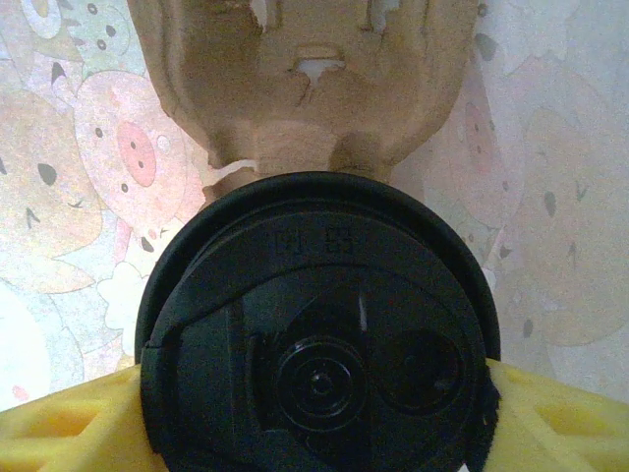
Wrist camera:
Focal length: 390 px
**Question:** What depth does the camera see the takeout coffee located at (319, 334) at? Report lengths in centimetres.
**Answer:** Its depth is about 7 centimetres.

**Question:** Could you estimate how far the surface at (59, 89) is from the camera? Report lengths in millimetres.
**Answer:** Somewhere near 164 millimetres.

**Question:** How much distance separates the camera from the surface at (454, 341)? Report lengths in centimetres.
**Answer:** 8 centimetres from the camera.

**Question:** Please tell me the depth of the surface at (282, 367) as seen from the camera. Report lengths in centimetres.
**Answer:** Around 7 centimetres.

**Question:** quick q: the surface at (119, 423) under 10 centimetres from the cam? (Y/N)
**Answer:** Y.

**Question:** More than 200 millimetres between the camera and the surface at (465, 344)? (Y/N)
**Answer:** N.

